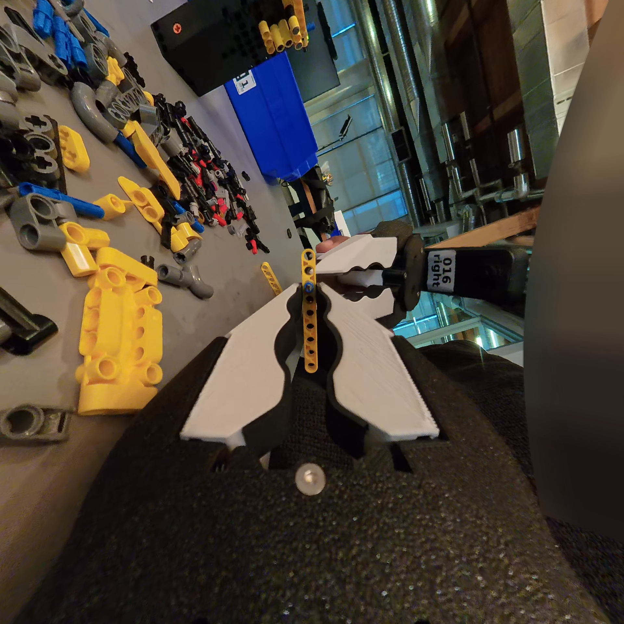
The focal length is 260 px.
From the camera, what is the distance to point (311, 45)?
4458 millimetres

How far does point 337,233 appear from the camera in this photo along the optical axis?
2.42 metres

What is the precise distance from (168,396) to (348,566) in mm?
58

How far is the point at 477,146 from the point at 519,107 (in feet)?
2.95

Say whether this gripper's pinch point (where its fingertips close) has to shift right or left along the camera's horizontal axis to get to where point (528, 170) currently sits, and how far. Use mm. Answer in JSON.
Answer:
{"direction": "right", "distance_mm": 2102}

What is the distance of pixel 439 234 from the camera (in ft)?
13.86

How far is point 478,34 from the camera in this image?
3.06 meters

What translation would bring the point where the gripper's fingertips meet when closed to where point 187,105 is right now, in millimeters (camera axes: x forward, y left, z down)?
(75, 109, -165)

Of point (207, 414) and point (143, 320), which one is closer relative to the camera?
point (207, 414)

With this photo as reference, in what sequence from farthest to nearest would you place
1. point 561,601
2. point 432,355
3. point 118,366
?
point 432,355
point 118,366
point 561,601

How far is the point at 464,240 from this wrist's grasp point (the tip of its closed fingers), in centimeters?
308.3

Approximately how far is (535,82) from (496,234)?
116.8 cm

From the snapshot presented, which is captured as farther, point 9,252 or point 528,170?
point 528,170

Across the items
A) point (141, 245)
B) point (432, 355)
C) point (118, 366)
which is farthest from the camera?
point (432, 355)

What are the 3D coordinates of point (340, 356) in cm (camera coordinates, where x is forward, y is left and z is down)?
(8.7, -0.9, 1.5)

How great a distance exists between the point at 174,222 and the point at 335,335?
4.44 inches

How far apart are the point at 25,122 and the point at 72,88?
38 mm

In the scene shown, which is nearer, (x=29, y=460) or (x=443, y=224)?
(x=29, y=460)

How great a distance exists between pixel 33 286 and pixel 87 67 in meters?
0.11

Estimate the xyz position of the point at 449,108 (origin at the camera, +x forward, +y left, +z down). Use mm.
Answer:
(3798, -1992, -2954)

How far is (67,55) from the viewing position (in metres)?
0.11

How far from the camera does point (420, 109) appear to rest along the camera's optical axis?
4268 mm

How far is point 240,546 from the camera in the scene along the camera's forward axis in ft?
0.14

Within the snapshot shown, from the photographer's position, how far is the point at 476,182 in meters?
3.67

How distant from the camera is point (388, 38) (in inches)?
167.13

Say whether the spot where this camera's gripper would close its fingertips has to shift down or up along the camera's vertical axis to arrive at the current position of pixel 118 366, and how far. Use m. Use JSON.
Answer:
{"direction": "down", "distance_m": 0.031}

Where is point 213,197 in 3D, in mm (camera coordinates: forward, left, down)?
(204, 77, -90)
